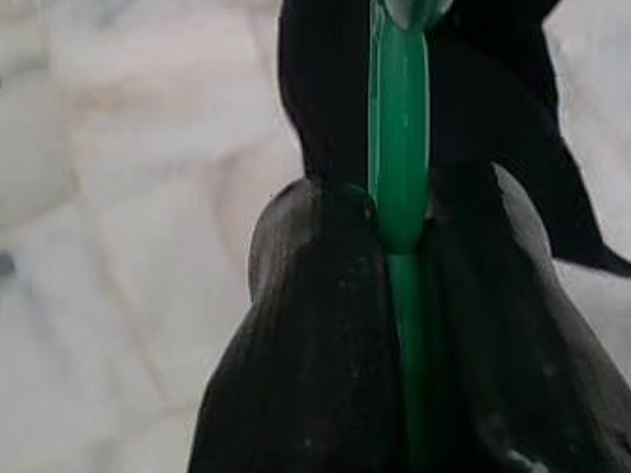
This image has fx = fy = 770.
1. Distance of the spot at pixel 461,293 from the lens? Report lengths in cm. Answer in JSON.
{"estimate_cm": 6.8}
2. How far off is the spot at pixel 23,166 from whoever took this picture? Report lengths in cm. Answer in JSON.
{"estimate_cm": 92.5}
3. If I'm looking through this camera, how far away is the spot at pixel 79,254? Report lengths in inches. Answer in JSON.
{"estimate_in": 35.0}
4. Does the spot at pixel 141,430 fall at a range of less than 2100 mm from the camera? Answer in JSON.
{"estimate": true}
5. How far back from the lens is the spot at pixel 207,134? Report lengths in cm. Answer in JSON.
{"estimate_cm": 87.4}
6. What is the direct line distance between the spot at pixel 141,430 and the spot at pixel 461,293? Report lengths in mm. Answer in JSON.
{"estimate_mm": 824}
